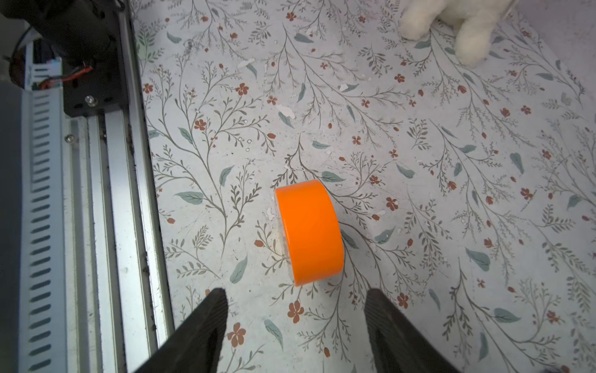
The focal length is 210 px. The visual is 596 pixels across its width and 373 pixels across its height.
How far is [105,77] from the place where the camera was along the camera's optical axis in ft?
0.91

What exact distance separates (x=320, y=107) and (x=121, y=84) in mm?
272

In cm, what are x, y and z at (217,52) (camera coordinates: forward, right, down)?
(32.2, -12.0, -18.7)

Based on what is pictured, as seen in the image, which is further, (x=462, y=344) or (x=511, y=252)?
(x=511, y=252)

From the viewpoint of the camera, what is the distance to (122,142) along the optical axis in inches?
10.47

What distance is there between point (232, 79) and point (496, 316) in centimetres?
44.1

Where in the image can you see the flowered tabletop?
(419, 200)

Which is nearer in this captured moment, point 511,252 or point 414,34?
point 511,252

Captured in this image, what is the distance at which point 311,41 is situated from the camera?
34.6 cm

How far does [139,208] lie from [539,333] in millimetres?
487

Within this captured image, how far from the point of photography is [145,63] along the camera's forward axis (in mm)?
304

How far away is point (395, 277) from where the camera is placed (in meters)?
0.24

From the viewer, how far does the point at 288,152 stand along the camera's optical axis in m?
0.28

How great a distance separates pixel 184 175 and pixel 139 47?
0.21 metres

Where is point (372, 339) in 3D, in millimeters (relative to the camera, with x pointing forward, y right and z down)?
(88, 33, 62)

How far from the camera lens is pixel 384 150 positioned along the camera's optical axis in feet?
0.97

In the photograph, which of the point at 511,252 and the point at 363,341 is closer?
the point at 363,341

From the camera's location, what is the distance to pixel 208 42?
1.069 feet
